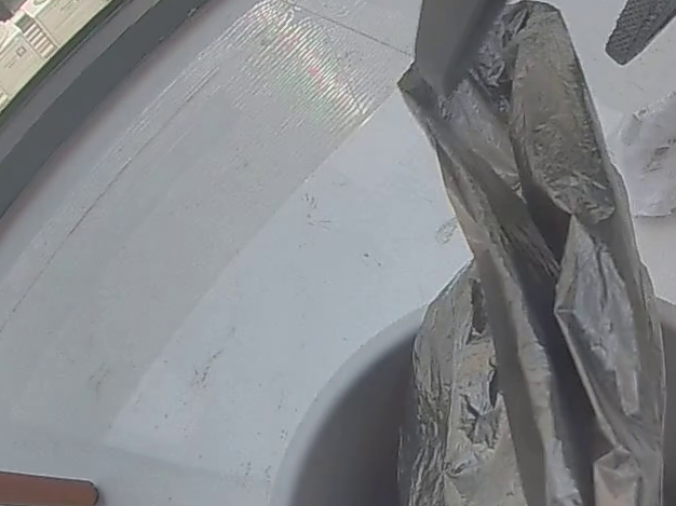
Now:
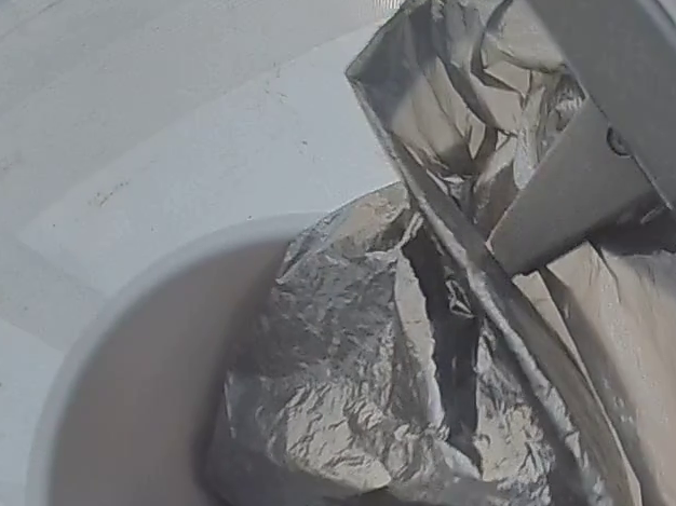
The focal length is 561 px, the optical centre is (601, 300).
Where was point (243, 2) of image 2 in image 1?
[254, 155]
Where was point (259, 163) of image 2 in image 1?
[333, 288]
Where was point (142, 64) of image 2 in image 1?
[186, 244]
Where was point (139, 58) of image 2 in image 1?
[182, 240]
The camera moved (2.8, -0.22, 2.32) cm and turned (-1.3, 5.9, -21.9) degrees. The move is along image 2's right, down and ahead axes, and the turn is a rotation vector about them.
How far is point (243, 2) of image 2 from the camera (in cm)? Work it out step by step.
Match in image 1: (254, 155)
Lens distortion: too large to triangulate
Estimated depth ≈ 47.7 cm
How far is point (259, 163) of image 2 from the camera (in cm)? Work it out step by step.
Match in image 1: (333, 288)
Lens distortion: too large to triangulate
Estimated depth ≈ 44.0 cm
